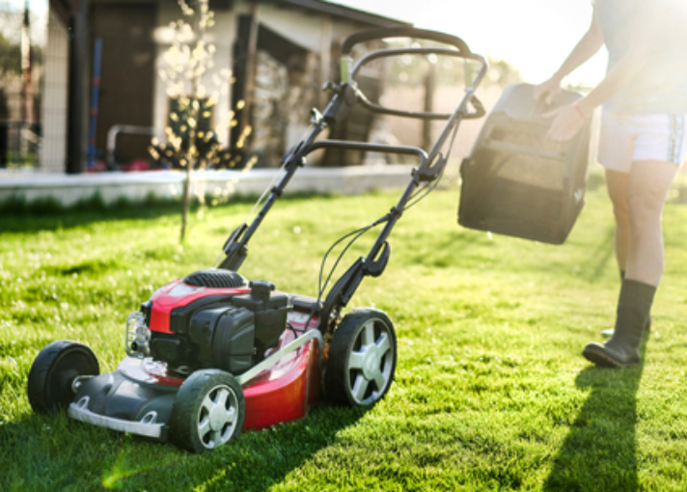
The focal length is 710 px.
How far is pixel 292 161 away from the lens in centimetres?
276

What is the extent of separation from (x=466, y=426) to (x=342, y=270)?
2.83m

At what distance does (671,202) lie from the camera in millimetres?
10297

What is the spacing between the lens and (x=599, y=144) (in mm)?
2986

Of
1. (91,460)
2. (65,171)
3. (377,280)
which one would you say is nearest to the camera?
(91,460)

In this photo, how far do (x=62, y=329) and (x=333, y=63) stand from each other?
1013 cm

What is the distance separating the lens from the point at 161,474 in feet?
5.87

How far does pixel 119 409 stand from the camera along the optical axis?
77.4 inches

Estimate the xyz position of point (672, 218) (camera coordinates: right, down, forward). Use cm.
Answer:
(388, -32, 833)

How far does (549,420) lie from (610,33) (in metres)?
1.54

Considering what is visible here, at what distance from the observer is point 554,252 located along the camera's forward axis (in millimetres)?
6152

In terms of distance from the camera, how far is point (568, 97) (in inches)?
112

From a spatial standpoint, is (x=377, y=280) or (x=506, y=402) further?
(x=377, y=280)

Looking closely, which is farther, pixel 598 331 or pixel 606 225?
pixel 606 225

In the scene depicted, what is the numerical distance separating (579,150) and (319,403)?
1.36 meters

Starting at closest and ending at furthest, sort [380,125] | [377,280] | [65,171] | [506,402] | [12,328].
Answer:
[506,402] → [12,328] → [377,280] → [65,171] → [380,125]

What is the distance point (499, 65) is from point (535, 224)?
3369cm

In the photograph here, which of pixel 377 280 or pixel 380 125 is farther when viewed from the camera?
pixel 380 125

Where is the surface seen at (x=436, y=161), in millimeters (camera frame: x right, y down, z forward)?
(348, -316, 2639)

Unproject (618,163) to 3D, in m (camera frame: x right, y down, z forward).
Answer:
(1.13, -0.34, 2.88)

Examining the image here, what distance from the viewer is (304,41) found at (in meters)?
12.0

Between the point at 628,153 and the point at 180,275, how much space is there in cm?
261

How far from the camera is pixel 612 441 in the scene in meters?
2.07
